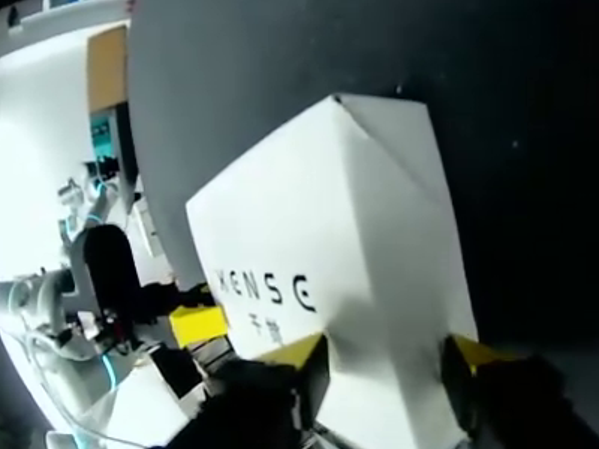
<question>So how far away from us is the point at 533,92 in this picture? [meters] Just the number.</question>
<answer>0.067</answer>
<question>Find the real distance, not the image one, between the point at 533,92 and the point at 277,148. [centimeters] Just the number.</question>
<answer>8.5</answer>
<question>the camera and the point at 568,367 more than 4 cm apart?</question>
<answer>yes</answer>
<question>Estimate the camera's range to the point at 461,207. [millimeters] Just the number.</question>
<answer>101</answer>
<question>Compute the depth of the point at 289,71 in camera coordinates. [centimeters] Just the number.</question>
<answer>15.3</answer>
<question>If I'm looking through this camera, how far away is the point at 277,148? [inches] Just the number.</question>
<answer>4.2</answer>
